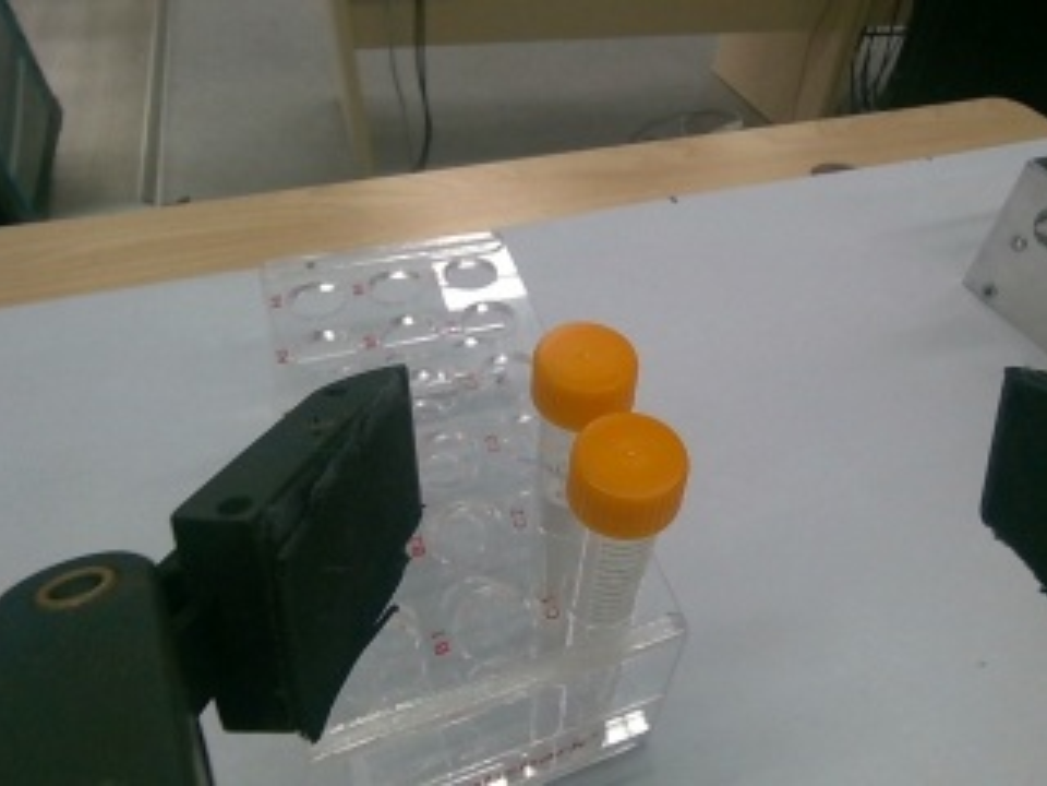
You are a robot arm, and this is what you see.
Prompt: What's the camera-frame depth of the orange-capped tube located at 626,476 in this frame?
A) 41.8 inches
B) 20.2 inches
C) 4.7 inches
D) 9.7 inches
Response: C

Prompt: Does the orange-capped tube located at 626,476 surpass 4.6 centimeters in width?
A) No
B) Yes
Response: A

